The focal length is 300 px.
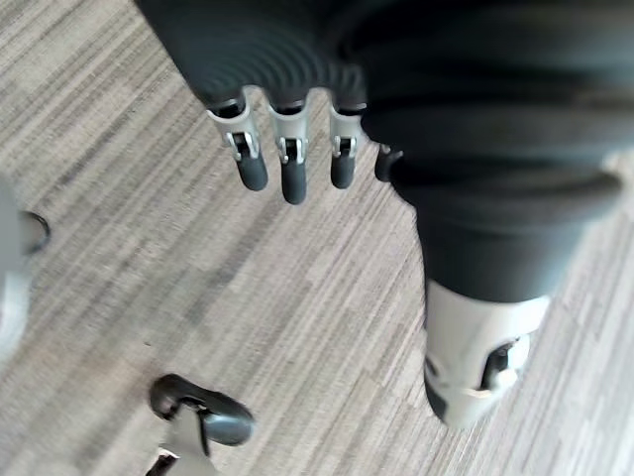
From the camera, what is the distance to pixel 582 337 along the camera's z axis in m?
0.951

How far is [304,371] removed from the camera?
58.0 centimetres

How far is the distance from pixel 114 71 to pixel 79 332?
415mm

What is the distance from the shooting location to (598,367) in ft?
3.228

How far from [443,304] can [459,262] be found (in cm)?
1.4

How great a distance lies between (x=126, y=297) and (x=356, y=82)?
21.07 inches

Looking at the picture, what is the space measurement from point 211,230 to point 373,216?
32.8 centimetres

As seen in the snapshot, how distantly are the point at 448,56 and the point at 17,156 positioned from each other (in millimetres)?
619

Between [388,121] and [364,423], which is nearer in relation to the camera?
[388,121]

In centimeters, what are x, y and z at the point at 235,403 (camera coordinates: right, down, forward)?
(-15.8, 27.3, 53.4)

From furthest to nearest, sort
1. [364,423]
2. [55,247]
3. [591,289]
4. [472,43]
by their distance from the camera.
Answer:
[591,289] > [364,423] > [55,247] > [472,43]

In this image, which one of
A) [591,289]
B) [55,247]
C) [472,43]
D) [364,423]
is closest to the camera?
[472,43]

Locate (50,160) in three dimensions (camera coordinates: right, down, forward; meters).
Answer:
(-0.413, -0.131, 0.454)

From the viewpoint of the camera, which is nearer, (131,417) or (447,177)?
(447,177)

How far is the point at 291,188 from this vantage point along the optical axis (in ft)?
0.690

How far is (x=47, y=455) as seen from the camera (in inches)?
17.36

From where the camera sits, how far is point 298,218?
0.584 m

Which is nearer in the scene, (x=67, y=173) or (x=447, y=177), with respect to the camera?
(x=447, y=177)

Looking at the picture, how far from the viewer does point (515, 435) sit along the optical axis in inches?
32.12

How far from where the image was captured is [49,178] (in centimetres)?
45.3

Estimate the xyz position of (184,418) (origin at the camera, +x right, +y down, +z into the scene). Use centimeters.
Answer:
(-22.3, 27.2, 48.3)

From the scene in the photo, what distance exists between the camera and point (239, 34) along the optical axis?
0.218 ft

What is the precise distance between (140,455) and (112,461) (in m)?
0.039
